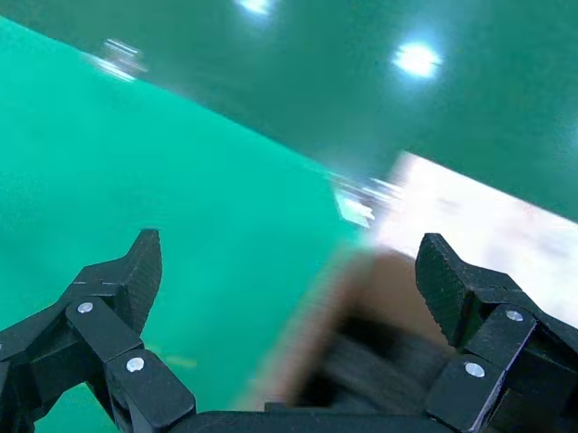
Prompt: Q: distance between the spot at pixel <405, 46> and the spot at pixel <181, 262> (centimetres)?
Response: The distance is about 46 centimetres.

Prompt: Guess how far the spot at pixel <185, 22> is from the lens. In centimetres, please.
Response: Depth: 73 centimetres.

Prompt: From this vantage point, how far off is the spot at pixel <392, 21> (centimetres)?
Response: The camera is 65 centimetres from the spot at pixel <392, 21>.

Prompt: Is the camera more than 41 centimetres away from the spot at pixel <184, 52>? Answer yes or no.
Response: yes

